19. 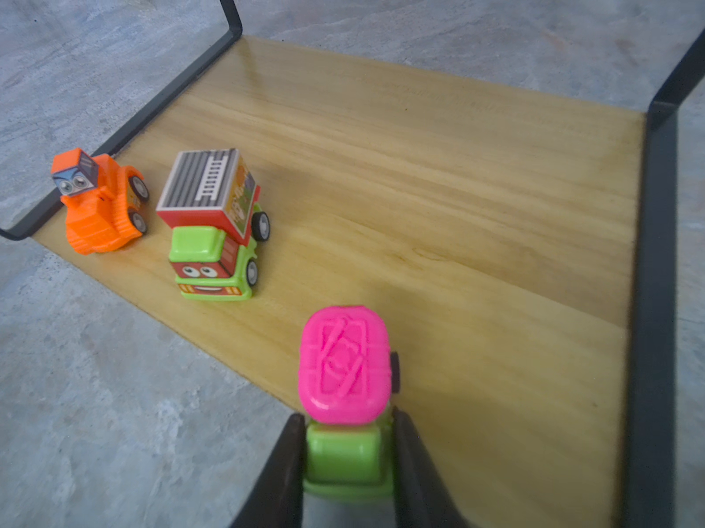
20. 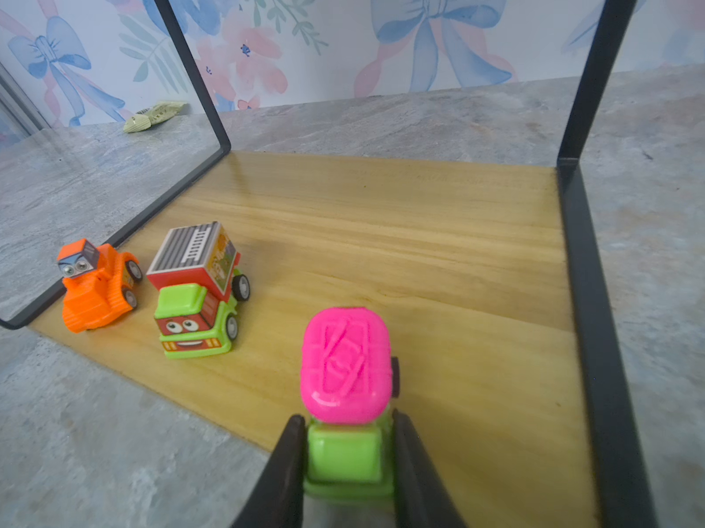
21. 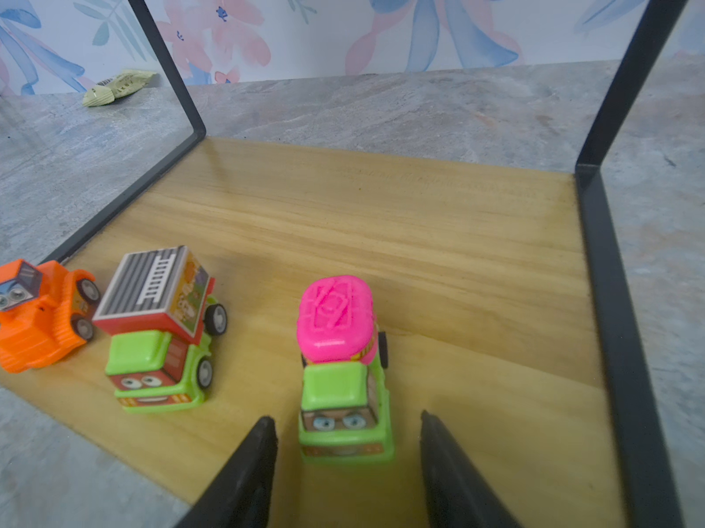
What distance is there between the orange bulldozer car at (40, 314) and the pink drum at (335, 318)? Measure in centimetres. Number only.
13.2
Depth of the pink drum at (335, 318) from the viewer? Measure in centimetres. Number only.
9.3
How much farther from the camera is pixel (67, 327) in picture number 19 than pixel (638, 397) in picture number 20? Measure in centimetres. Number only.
3.2
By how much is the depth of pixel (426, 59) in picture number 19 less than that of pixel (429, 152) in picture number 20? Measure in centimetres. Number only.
3.6
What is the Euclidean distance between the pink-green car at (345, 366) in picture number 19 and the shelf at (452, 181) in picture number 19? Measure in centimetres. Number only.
10.7
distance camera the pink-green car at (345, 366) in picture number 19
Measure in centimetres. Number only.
7.8
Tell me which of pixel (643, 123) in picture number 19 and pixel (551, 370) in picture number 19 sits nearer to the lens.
pixel (551, 370) in picture number 19
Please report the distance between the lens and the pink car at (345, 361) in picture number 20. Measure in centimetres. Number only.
7.9
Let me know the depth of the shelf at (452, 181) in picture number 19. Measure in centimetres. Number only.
14.8
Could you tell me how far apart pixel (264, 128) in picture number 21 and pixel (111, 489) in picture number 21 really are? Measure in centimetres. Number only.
26.0
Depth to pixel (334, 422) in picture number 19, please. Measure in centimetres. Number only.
7.7
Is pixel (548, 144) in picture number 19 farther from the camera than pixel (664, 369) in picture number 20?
Yes
